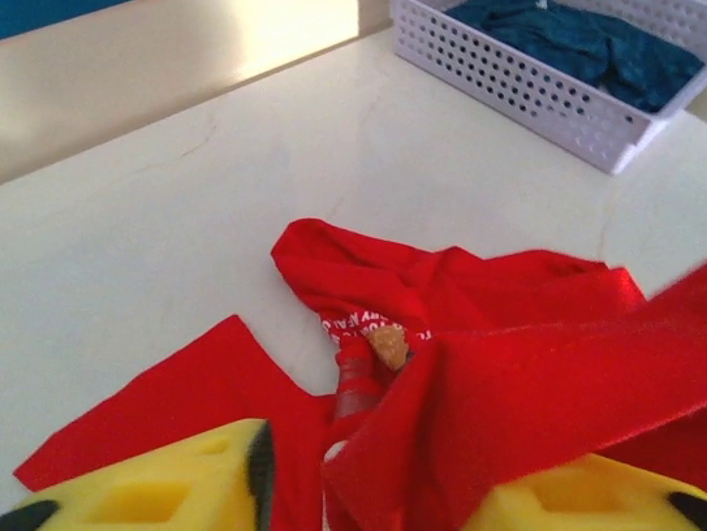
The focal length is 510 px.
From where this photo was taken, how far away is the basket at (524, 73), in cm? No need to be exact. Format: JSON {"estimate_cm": 52}
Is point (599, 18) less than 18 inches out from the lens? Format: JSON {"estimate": false}
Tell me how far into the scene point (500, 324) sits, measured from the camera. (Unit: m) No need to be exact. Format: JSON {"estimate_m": 0.40}
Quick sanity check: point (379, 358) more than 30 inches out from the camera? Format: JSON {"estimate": false}
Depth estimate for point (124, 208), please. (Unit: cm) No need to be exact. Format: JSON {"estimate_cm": 48}
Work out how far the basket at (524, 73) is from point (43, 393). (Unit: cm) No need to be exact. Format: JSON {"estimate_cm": 52}
